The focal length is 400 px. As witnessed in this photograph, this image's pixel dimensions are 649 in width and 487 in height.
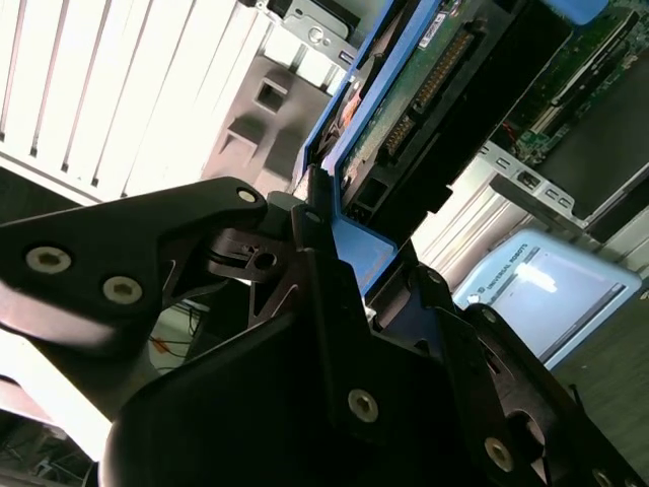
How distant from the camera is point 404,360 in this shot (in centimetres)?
8.7

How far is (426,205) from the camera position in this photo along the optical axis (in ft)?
0.431

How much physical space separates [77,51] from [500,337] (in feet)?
1.719

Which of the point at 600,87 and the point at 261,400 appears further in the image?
the point at 600,87

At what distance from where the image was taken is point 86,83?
0.464 metres

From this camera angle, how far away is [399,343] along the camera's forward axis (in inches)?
3.68

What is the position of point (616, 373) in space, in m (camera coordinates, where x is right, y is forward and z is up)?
(1.383, 1.875, -0.628)

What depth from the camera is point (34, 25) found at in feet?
1.424

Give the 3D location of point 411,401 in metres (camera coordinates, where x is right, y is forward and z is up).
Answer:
(0.017, 0.079, -0.032)

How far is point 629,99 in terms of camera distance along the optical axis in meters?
0.390

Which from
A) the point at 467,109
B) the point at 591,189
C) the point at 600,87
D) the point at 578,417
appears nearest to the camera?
the point at 578,417

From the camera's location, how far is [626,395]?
1946 mm

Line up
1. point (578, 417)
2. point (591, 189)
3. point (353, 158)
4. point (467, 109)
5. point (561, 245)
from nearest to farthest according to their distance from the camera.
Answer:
1. point (578, 417)
2. point (467, 109)
3. point (353, 158)
4. point (591, 189)
5. point (561, 245)

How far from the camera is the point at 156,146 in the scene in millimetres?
501

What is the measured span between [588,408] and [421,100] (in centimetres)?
244.9

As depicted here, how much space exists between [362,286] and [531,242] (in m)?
0.446

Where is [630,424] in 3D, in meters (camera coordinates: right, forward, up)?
(1.588, 2.055, -0.950)

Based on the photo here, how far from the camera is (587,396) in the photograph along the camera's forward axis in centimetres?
195.0

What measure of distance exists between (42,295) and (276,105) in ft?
1.337

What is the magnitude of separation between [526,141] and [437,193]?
0.402m

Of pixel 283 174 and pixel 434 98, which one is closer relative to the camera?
pixel 434 98

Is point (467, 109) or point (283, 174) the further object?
point (283, 174)

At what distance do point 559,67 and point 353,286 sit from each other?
16.03 inches
